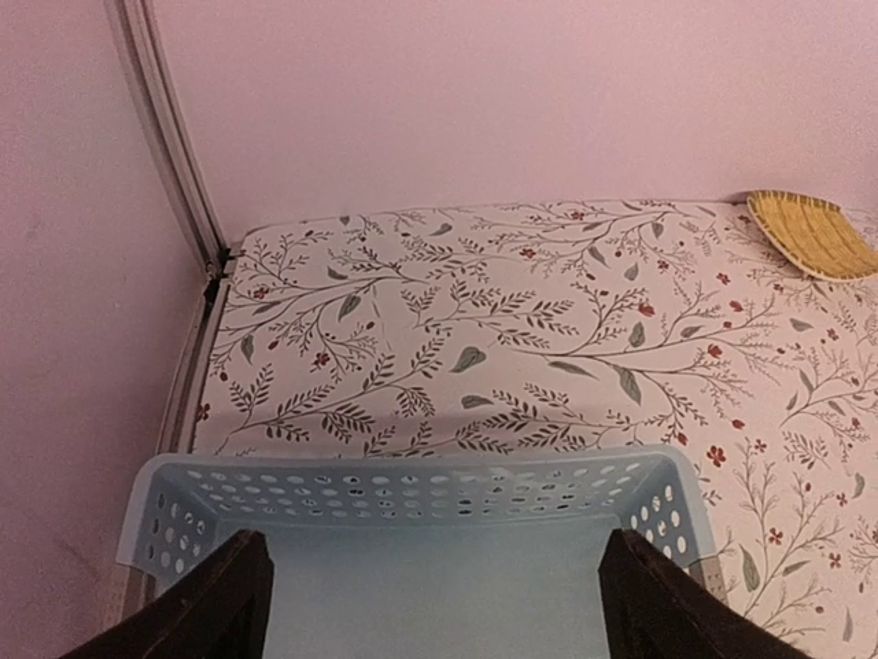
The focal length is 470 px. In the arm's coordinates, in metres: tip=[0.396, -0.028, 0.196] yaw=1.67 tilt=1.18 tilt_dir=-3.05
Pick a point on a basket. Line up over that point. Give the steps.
Basket: at (464, 556)
Where the gripper would land: (435, 629)
Error right in the picture ≈ 0.018 m
Error up in the picture ≈ 0.046 m
Picture right, in the arm's axes = (cos(yaw), sin(yaw)) = (cos(1.67), sin(1.67)) = (-0.099, 0.995)
Picture up, in the arm's axes = (-sin(yaw), cos(yaw)) = (-0.995, -0.099)
Move = error right × picture right + error up × picture up = 0.018 × (-0.099, 0.995) + 0.046 × (-0.995, -0.099) = (-0.048, 0.013) m
New position = tip + move = (0.396, -0.028) + (-0.048, 0.013) = (0.348, -0.015) m
Distance to move = √((-0.048)² + 0.013²) = 0.050 m
Already lined up (within 0.02 m)? 0.050 ≥ 0.02, so no
